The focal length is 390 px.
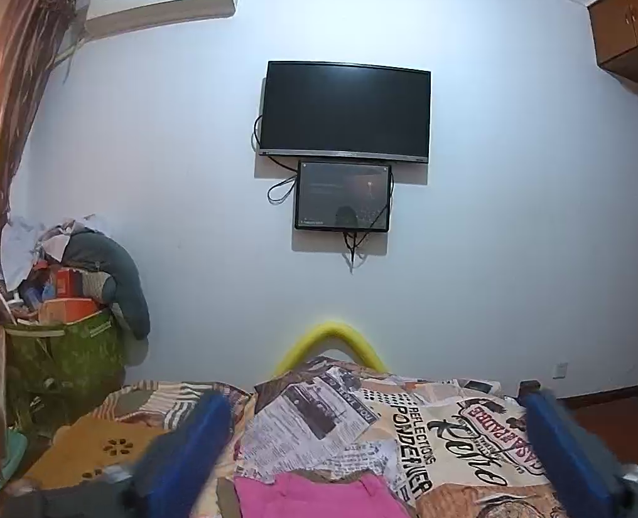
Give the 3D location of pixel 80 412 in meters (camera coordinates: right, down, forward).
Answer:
(-1.012, 0.595, 1.274)

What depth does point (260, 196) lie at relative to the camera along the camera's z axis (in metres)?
1.692

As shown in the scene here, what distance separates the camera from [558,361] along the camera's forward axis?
1.770 metres

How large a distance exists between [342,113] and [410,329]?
1.025 m

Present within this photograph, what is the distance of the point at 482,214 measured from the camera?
5.559ft

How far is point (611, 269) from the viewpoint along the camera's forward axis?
1727mm

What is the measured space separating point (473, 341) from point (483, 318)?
0.123m

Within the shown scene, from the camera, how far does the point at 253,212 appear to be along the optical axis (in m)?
1.696

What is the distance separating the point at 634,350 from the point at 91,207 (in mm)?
3223

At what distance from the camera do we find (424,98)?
158.1 centimetres

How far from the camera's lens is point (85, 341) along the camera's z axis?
4.381ft

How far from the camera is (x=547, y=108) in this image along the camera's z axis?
1.650 metres

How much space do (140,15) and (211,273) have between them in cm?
140.4

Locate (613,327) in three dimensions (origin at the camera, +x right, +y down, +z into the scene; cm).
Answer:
(171.6, 38.4, 175.8)

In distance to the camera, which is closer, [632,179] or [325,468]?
[325,468]

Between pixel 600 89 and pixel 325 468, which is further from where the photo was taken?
pixel 600 89

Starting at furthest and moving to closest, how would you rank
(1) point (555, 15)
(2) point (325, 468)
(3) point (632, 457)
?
1. (1) point (555, 15)
2. (3) point (632, 457)
3. (2) point (325, 468)

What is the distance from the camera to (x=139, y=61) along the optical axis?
1.636m

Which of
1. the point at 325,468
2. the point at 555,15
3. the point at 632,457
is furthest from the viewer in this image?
the point at 555,15

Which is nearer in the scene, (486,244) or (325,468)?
(325,468)

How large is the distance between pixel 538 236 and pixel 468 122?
670 millimetres

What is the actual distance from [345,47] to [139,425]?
5.626ft

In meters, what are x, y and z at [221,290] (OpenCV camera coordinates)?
(-0.444, 0.138, 1.717)
